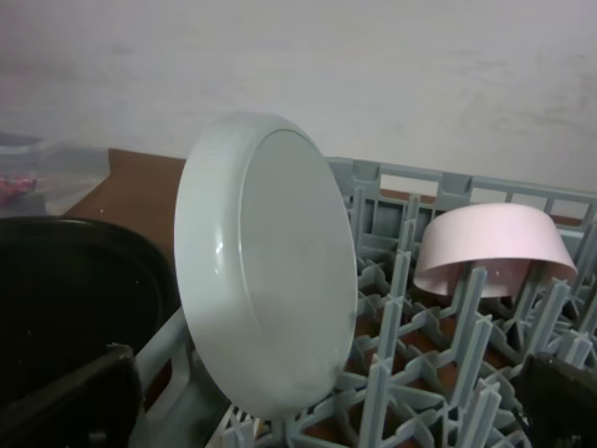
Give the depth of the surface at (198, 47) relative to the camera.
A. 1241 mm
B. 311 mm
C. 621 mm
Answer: C.
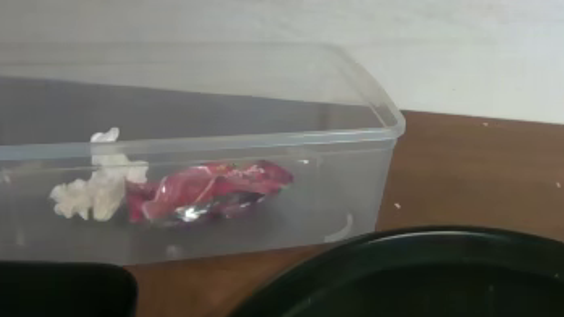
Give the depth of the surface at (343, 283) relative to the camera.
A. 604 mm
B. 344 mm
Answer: B.
